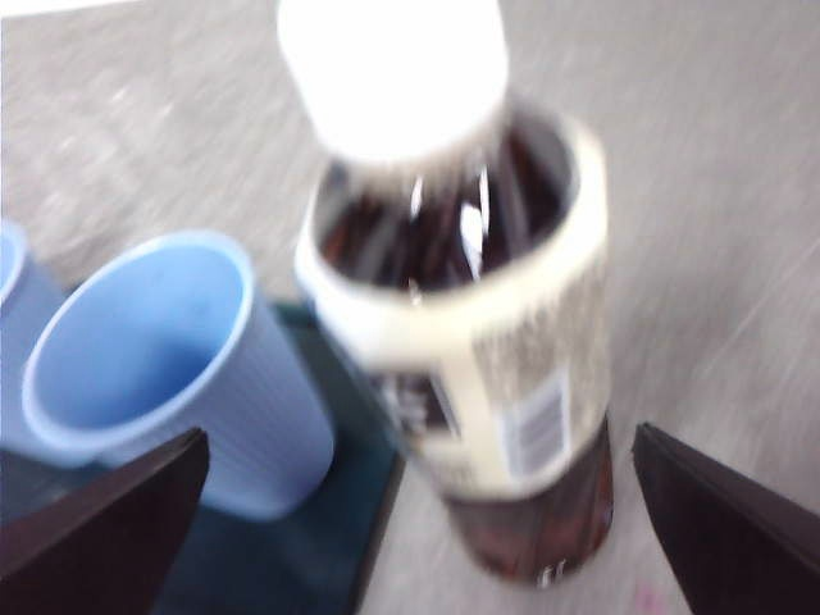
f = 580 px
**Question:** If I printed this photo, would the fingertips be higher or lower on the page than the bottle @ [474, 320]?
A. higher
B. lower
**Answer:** B.

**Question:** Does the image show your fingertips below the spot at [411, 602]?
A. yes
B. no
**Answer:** B.

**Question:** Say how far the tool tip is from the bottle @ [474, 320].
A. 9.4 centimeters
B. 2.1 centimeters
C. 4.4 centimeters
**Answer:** C.

